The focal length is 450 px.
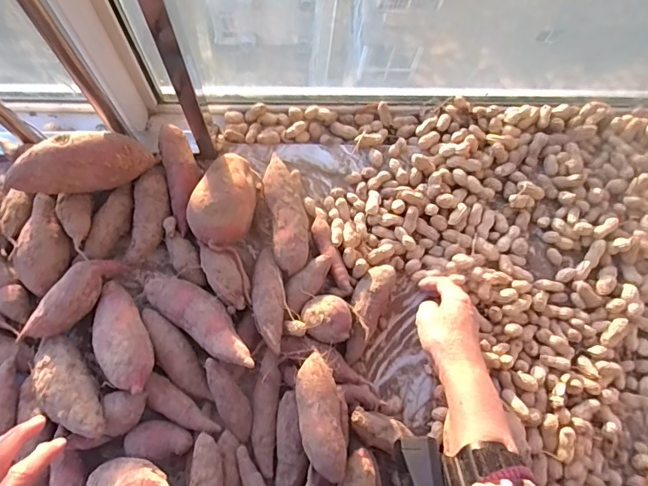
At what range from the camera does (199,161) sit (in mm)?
591

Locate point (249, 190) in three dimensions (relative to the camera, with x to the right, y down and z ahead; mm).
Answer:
(-89, -62, 532)

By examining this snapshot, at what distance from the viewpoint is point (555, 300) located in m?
0.578

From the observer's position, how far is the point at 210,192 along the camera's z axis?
50.8 centimetres

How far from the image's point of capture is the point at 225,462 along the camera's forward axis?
47.3 cm

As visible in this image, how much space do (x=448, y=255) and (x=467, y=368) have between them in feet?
0.611

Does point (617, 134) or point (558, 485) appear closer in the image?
point (558, 485)

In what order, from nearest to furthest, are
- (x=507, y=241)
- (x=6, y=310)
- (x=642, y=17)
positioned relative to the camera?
(x=6, y=310) < (x=507, y=241) < (x=642, y=17)

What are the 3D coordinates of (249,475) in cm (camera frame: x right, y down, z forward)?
(-7.9, 24.5, 46.9)

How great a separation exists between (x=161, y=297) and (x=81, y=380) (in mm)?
119

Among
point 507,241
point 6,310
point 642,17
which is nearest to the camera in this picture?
point 6,310

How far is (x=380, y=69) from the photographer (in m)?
0.661

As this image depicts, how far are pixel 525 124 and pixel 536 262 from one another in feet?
0.608

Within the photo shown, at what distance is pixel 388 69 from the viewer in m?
0.658

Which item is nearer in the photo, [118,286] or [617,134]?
[118,286]

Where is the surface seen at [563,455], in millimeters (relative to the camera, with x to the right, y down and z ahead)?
(251, 225, 504)

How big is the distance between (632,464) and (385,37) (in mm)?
600

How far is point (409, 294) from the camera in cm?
57.1

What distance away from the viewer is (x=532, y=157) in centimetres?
61.7

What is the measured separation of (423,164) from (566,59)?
24.6 centimetres

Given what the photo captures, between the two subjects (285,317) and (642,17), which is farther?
(642,17)

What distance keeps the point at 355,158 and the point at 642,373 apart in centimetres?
41.7

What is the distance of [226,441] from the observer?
0.483 meters
